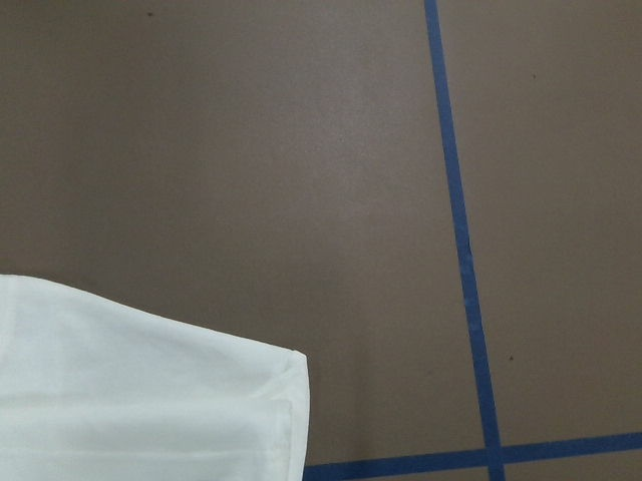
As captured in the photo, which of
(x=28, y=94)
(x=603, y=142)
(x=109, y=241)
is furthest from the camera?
(x=603, y=142)

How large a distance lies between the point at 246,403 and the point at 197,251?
0.100m

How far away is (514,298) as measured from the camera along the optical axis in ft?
1.019

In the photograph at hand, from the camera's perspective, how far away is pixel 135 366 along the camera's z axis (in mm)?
279

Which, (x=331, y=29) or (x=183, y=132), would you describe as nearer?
(x=183, y=132)

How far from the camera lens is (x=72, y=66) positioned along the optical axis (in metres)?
0.327

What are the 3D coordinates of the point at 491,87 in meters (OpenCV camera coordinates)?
(0.128, -0.115, 0.351)

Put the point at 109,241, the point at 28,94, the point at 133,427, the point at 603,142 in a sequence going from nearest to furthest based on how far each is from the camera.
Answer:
the point at 133,427
the point at 109,241
the point at 28,94
the point at 603,142

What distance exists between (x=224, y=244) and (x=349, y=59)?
167mm

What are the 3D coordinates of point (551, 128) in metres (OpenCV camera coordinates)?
(0.171, -0.083, 0.346)

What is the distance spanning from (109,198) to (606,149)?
35.6 cm

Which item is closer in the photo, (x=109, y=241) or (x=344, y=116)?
(x=109, y=241)

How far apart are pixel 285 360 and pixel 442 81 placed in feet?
0.764

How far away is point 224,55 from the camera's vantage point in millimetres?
339

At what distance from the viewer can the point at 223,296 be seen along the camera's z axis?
0.967 feet

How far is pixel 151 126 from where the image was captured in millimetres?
320

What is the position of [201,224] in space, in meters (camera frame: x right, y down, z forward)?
(-0.080, -0.009, 0.305)

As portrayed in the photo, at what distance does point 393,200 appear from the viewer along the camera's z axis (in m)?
0.321

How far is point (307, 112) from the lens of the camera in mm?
333

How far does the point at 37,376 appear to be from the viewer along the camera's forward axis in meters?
0.273

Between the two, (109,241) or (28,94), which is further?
(28,94)

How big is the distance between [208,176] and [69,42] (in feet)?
0.473

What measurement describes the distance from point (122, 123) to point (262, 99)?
3.83 inches
